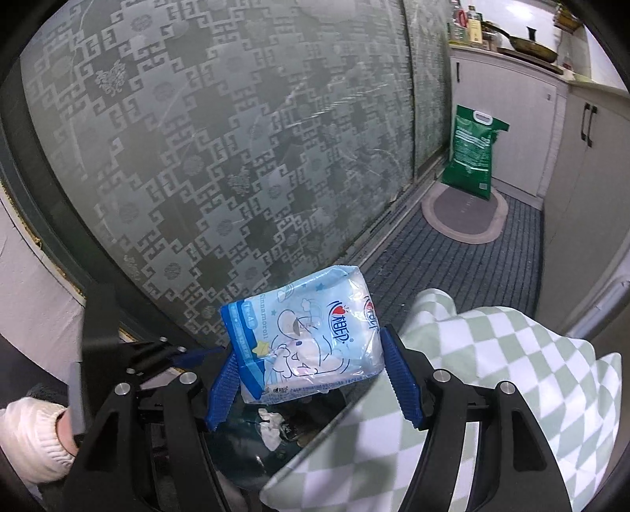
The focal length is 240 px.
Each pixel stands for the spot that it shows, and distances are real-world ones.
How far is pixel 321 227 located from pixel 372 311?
1.499 ft

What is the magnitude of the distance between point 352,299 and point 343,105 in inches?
18.62

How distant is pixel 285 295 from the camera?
11.2 cm

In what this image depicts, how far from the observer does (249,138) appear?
324mm

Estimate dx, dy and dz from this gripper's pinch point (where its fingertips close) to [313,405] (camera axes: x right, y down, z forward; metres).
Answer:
(-0.004, 0.297, 0.381)

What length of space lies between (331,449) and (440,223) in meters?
0.93

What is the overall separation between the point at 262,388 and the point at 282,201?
0.38 metres

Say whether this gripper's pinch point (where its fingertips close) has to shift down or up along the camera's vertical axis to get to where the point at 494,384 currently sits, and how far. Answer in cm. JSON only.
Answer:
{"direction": "down", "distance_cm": 4.9}

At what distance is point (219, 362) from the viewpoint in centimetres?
8.4

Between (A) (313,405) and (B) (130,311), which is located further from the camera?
(A) (313,405)

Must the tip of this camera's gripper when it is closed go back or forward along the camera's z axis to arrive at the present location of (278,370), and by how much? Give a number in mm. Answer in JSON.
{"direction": "back", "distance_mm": 30}

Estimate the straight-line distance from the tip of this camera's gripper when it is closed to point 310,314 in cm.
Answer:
2.4

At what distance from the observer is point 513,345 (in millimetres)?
145

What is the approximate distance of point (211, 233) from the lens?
0.35 meters

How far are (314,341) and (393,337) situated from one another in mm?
35

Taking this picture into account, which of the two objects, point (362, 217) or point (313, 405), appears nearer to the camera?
point (313, 405)

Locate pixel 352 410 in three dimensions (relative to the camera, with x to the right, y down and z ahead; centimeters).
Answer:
(2.5, 9.6, 13.8)

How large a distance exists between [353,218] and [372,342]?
0.57 m

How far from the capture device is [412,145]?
0.73 meters

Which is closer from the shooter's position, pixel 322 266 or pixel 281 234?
pixel 281 234

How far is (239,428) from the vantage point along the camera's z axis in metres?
0.49

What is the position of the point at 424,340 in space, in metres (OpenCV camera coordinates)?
(0.082, 0.056, 0.162)

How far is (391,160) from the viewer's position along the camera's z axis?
2.185 feet

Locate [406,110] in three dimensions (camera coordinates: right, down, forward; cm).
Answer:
(29.3, -49.2, 60.9)

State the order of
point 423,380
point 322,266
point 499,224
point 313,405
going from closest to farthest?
point 423,380, point 313,405, point 322,266, point 499,224

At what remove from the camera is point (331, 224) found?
58.1 centimetres

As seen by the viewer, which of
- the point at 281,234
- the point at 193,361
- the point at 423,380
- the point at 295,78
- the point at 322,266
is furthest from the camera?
the point at 322,266
